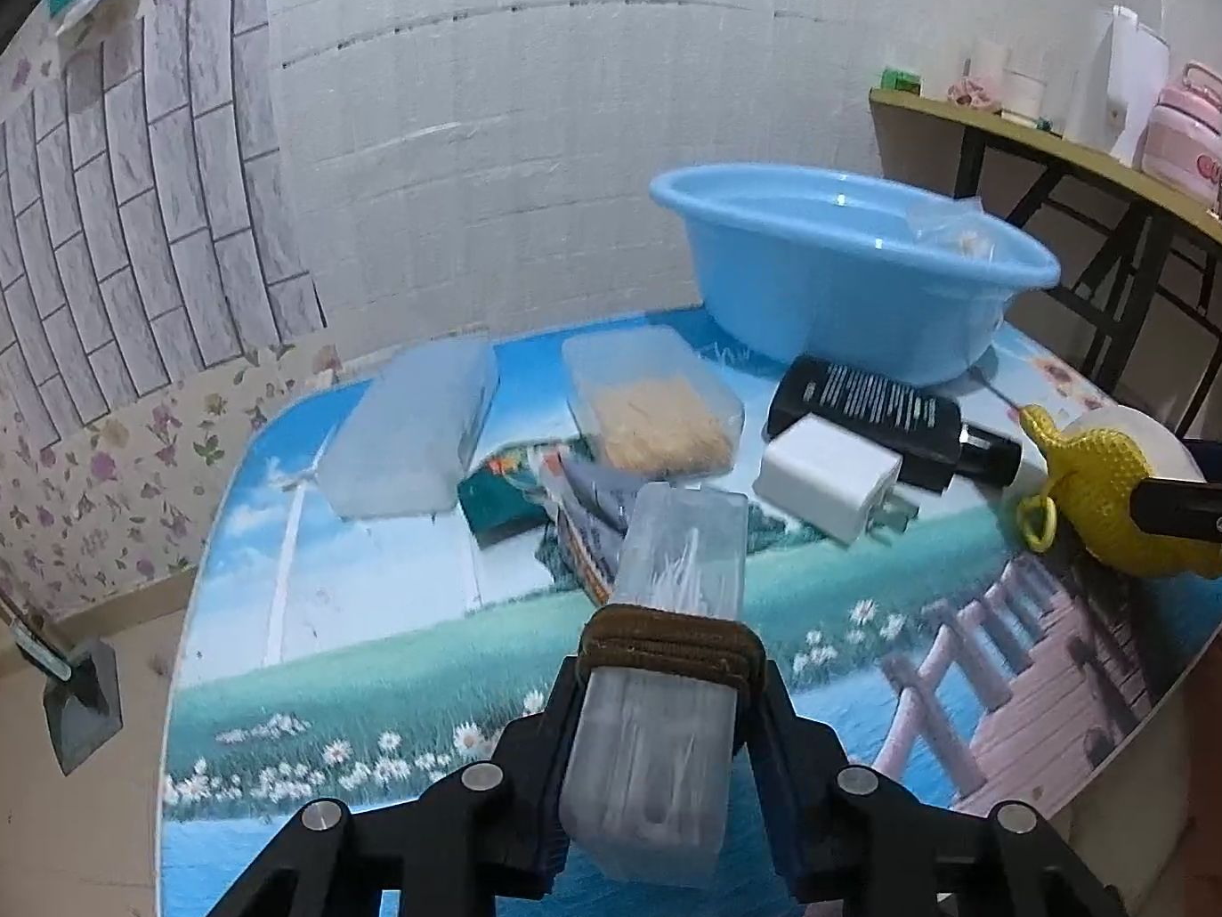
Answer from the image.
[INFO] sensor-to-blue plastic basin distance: 8.8 inches.
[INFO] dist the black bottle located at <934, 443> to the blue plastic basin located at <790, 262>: 4.1 inches.
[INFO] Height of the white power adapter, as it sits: 1.0 inches.
